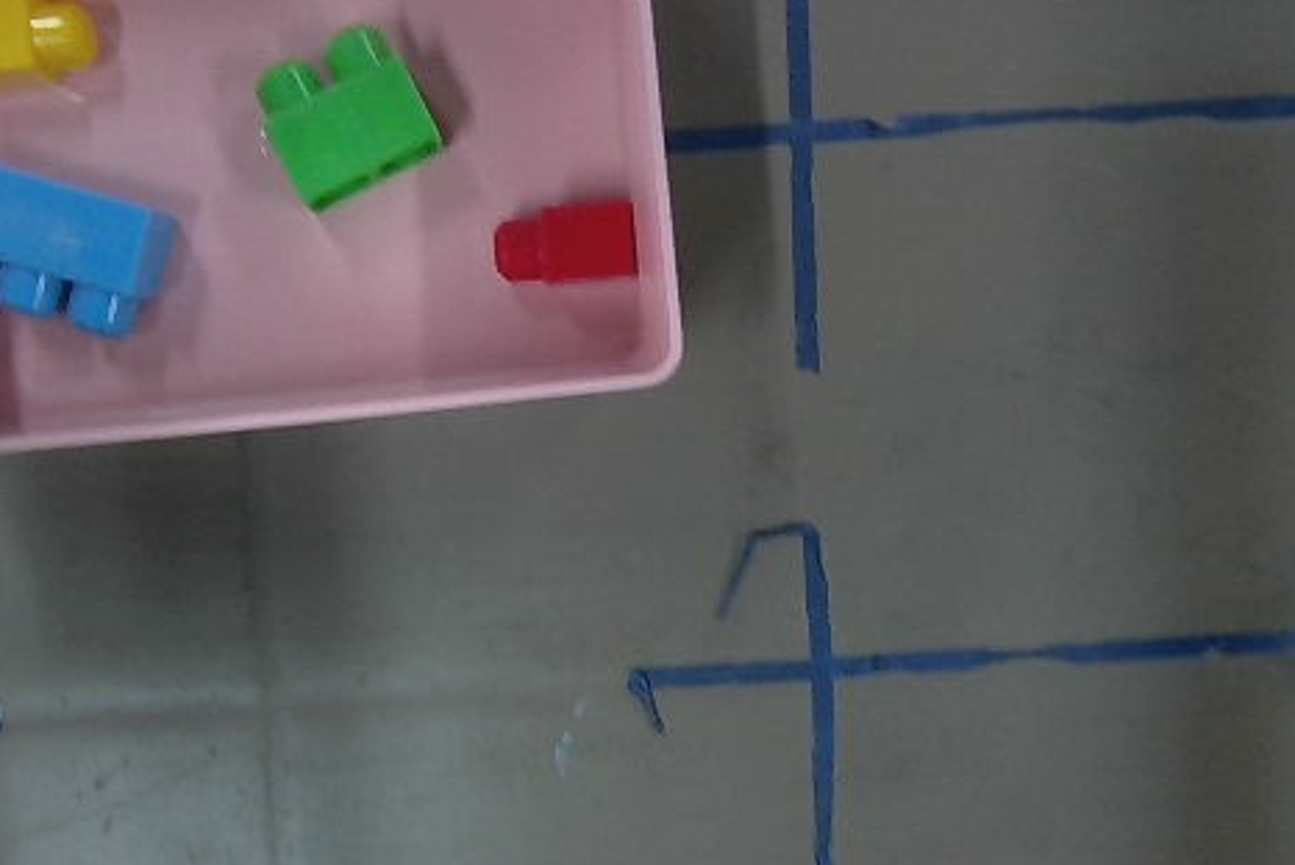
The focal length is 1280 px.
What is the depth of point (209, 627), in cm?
57.8
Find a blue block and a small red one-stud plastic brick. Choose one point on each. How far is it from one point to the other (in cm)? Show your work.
Blue block: at (4, 235), depth ≈ 52.6 cm
Small red one-stud plastic brick: at (579, 243), depth ≈ 53.1 cm
Difference across the image ≈ 23.6 cm
Depth difference = 53.1 - 52.6 = 0.5 cm
Straight-line distance = sqrt(difference across the image^2 + depth difference^2) = sqrt(23.6^2 + 0.5^2) = 23.6 cm
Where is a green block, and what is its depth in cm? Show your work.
Location: (351, 132)
Opposite edges: (276, 150), (412, 81)
Size in pixels = sqrt((412 - 276)^2 + (150 - 81)^2) = 153 px
Physical size ≈ 6.2 cm
Distance from the camera = focal length * physical size / size in pixels = 1280 * 6.2 / 153 = 51.9 cm
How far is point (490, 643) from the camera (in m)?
0.58
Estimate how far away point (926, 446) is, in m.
0.57
